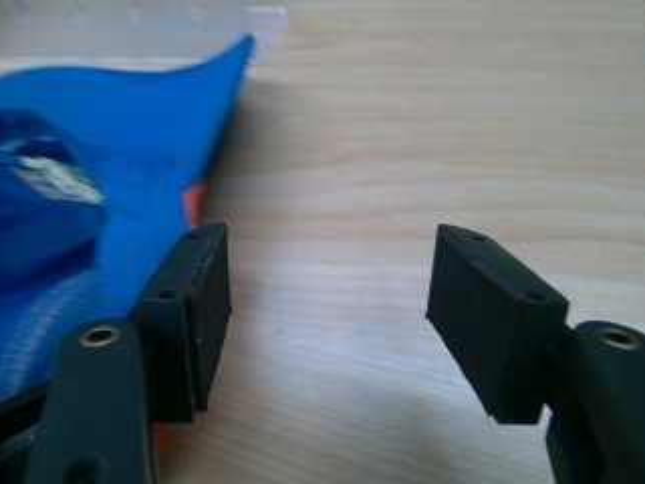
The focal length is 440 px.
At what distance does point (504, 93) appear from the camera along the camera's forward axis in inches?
8.48

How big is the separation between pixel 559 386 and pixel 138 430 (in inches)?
2.49

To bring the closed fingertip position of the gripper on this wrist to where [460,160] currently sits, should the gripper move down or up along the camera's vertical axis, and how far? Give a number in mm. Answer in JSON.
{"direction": "up", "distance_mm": 42}

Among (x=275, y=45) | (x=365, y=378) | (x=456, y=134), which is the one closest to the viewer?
(x=365, y=378)

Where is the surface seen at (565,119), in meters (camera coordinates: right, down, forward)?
(0.108, -0.054, 0.201)

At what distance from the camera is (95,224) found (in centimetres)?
14.6

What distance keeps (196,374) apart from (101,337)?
1.7 centimetres

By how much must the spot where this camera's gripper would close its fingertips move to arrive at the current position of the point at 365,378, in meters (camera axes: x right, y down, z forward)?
(0.012, 0.037, 0.029)

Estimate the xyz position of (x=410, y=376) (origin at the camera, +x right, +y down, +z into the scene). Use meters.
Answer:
(0.028, 0.043, 0.142)

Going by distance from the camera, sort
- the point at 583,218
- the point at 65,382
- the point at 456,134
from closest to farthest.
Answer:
the point at 65,382 < the point at 583,218 < the point at 456,134

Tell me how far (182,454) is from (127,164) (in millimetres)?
102

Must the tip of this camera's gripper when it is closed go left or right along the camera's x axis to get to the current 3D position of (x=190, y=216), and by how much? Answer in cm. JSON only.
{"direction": "left", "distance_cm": 3.8}

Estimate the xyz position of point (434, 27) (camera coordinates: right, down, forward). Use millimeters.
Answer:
(64, -124, 256)

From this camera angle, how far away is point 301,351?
148 mm

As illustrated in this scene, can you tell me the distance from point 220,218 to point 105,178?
4.9cm

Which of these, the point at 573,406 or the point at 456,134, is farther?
the point at 456,134

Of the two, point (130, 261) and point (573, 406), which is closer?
point (573, 406)

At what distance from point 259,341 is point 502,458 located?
0.08 m

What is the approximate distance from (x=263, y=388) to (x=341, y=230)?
6.8 cm

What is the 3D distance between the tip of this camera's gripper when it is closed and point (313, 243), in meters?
0.06

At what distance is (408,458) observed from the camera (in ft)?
0.42

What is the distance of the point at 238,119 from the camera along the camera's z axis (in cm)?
22.2

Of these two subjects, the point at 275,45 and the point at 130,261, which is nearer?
the point at 130,261

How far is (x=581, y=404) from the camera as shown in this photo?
2.63 inches

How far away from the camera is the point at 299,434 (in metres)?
0.13

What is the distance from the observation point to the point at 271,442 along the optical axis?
132 millimetres

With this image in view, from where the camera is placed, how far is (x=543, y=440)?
12.8 centimetres
